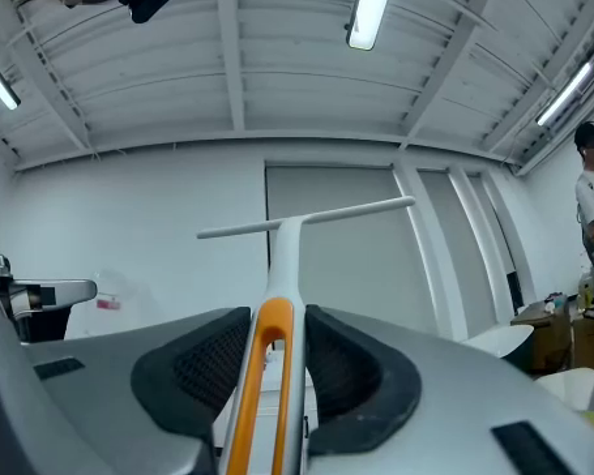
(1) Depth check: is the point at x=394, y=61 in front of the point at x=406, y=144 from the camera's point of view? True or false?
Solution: True
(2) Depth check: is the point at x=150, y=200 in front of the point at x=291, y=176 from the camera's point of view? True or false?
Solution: True
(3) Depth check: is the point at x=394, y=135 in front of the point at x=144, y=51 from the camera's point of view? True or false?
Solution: False
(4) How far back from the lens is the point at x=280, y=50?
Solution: Around 1.11 meters
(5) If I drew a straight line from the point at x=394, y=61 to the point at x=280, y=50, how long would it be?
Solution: Around 1.02 meters
